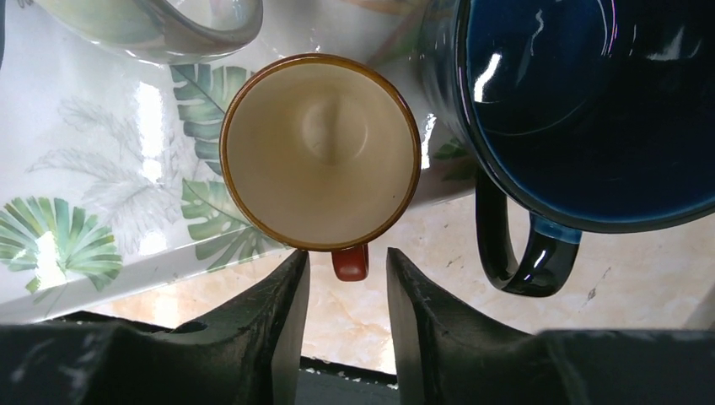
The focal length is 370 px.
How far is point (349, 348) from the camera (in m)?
0.223
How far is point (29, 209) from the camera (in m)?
0.189
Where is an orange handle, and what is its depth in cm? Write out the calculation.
Location: (351, 261)
Opposite edges: (333, 265), (368, 262)
Span in pixels = √((368 - 333)² + (265 - 262)²) = 35 px
Real span ≈ 1.3 cm
Depth = focal length × real span / span in pixels = 370 × 1.3 / 35 = 13.7 cm
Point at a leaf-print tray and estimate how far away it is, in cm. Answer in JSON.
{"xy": [122, 221], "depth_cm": 18.9}
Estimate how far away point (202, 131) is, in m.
0.169
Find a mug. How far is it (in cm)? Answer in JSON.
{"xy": [319, 143], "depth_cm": 13.1}
